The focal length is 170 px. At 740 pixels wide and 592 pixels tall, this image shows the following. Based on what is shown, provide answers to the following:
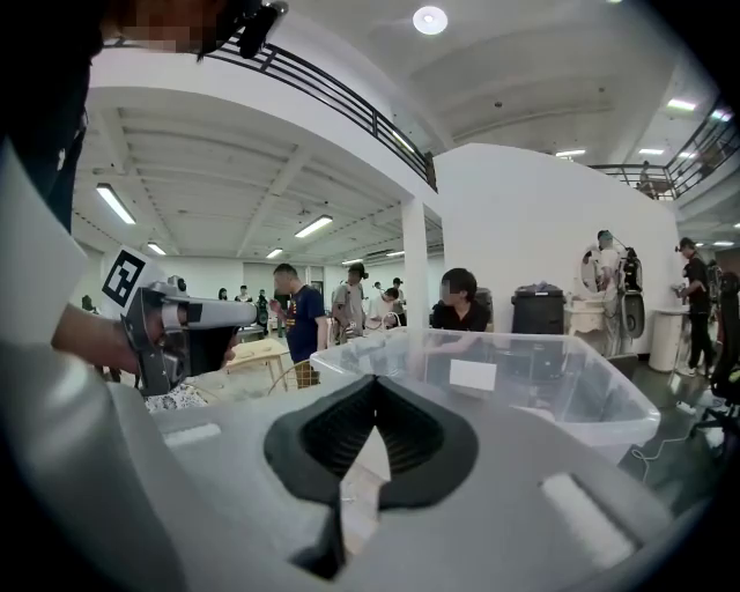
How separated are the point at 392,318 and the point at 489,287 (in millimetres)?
1556

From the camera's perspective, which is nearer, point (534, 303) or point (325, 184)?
point (534, 303)

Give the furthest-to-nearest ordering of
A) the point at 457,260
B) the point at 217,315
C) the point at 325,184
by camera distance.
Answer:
the point at 457,260
the point at 325,184
the point at 217,315

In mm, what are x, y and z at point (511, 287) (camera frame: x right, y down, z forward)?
(1987, -38, 2159)

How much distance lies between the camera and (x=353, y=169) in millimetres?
1628

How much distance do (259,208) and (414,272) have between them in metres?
2.675

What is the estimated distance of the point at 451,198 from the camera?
2.748 meters

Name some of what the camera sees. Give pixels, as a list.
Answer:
- bin (544,380)

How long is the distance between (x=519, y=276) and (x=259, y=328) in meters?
4.548

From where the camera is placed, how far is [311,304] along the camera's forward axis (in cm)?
134.1

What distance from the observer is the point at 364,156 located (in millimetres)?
1503

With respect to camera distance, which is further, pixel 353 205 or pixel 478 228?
pixel 353 205

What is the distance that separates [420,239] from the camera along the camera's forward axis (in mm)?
2286

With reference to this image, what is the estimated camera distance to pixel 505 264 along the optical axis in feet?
7.272

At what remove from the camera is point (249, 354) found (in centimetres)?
160.8

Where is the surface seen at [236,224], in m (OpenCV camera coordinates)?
(-2.879, -1.354, 2.939)

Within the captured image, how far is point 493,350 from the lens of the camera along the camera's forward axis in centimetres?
47.0

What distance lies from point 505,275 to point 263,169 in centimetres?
355.9
